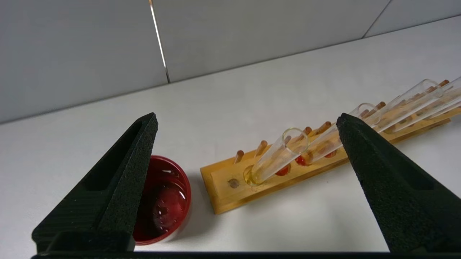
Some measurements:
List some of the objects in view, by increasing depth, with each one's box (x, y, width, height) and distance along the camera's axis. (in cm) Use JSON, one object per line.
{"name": "wooden test tube rack", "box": [201, 107, 260, 107], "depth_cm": 22.8}
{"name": "clear test tube", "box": [301, 103, 84, 62], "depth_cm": 26.3}
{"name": "red cup", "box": [133, 156, 58, 89], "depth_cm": 28.9}
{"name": "clear test tube", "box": [385, 77, 76, 56], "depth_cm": 30.5}

